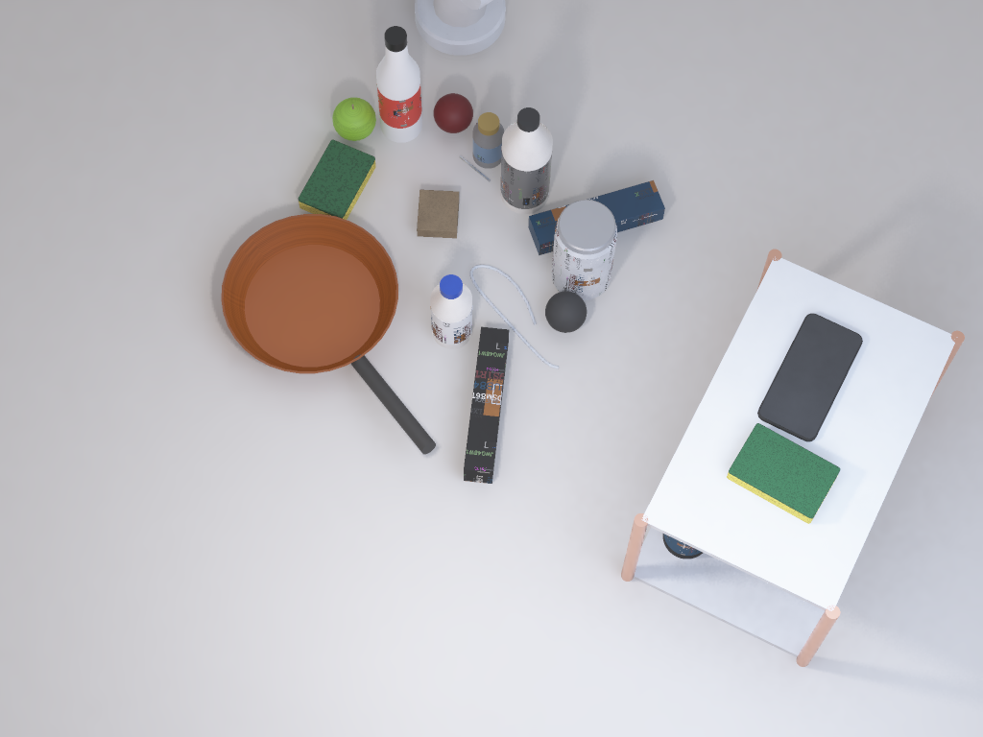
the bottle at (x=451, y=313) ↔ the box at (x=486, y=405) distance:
0.13 m
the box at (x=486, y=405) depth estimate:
2.55 m
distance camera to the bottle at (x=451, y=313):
2.53 m
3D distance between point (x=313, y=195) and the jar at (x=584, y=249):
0.42 m
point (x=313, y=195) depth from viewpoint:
2.69 m
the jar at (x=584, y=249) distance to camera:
2.52 m
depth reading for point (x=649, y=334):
2.64 m
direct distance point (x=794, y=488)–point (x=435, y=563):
0.50 m
